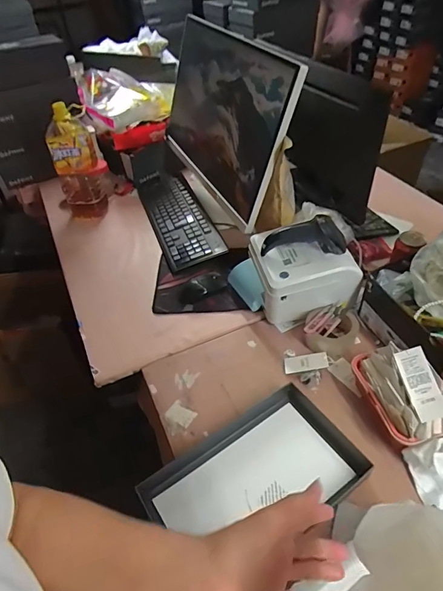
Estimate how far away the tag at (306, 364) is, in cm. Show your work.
Edges: (283, 366), (328, 359)
Physical size ≈ 8.6 cm
Size in the image = √((328 - 283)² + (366 - 359)²) = 46 px
Focal length ≈ 390 px
Distance from the camera = focal length × physical size / size in the image = 390 × 8.6 / 46 = 72.9 cm
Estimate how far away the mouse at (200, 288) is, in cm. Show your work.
Edges: (179, 299), (225, 278)
Physical size ≈ 11.6 cm
Size in the image = √((225 - 179)² + (299 - 278)²) = 51 px
Distance from the camera = focal length × physical size / size in the image = 390 × 11.6 / 51 = 88.7 cm
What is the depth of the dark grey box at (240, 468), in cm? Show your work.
Edges: (155, 524), (324, 414)
Physical size ≈ 30.3 cm
Size in the image = √((324 - 155)² + (524 - 414)²) = 202 px
Distance from the camera = focal length × physical size / size in the image = 390 × 30.3 / 202 = 58.5 cm
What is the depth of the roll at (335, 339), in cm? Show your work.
Edges: (304, 334), (358, 334)
Physical size ≈ 10.8 cm
Size in the image = 358 - 304 = 54 px
Distance from the camera = focal length × physical size / size in the image = 390 × 10.8 / 54 = 78.0 cm
